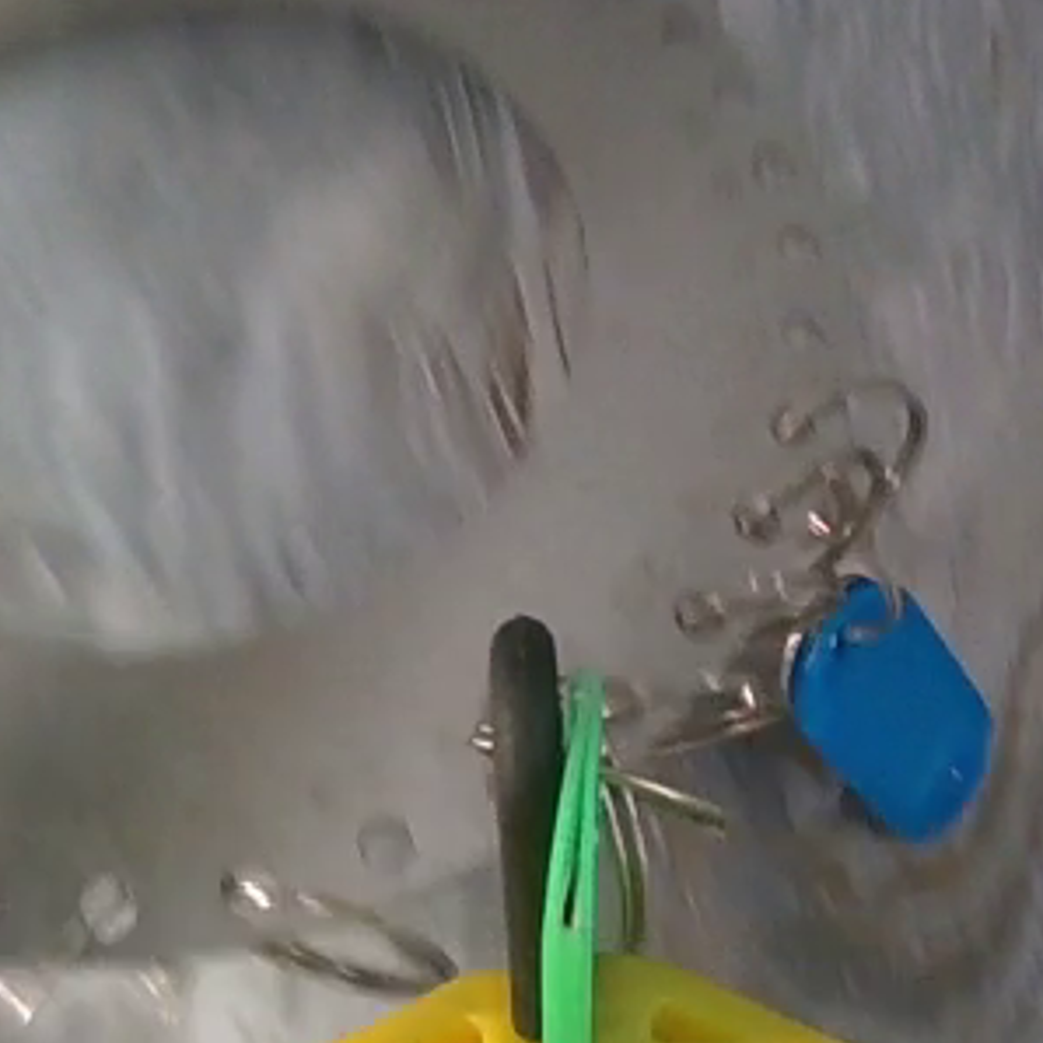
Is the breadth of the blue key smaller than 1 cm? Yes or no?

No

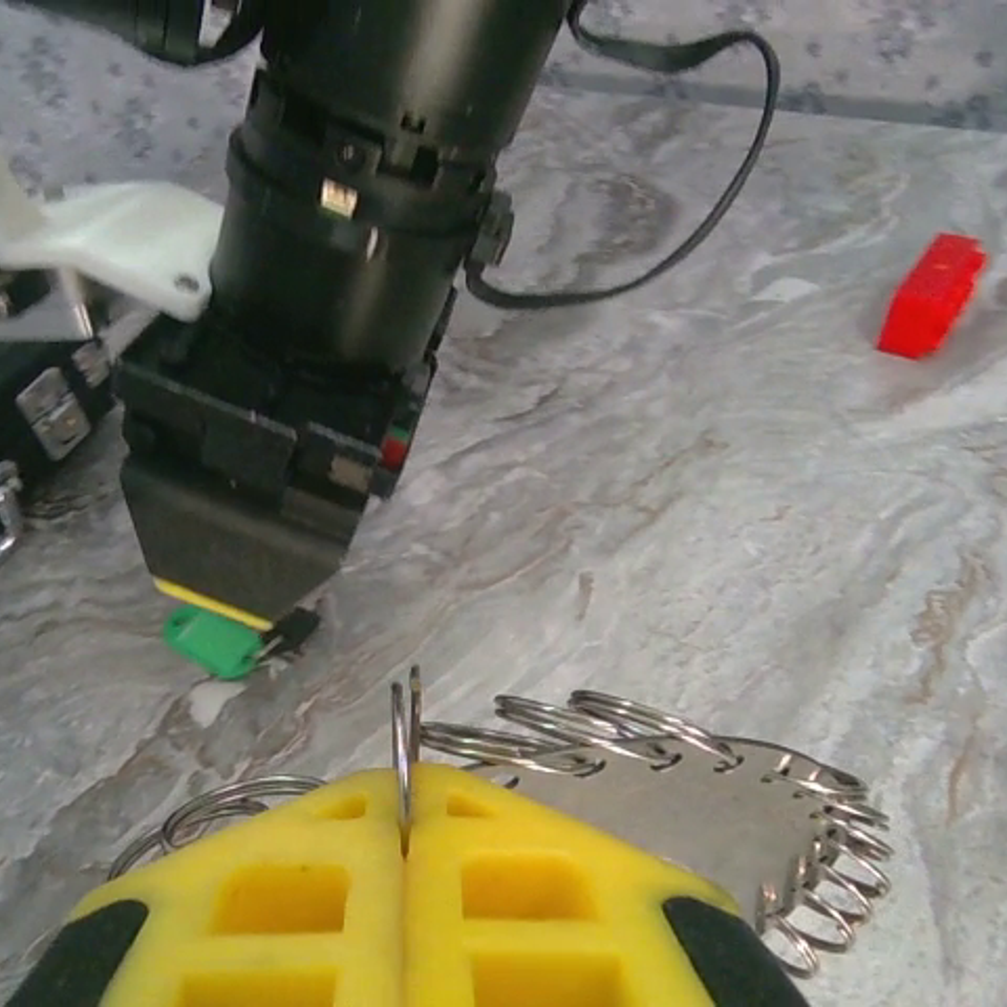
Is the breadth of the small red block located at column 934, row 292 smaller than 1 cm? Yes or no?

No

